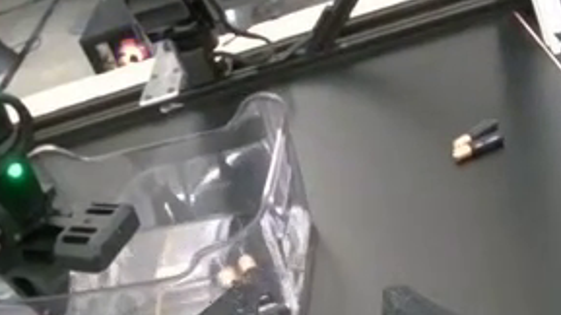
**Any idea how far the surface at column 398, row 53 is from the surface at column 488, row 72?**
Approximately 12.7 cm

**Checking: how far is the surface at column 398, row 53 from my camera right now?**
Approximately 76.6 cm

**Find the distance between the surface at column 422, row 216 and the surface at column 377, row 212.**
Approximately 3.9 cm

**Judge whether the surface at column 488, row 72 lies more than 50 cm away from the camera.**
Yep

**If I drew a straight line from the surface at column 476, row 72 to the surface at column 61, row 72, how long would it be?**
Approximately 305.9 cm

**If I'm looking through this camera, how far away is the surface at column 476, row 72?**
Approximately 67.7 cm

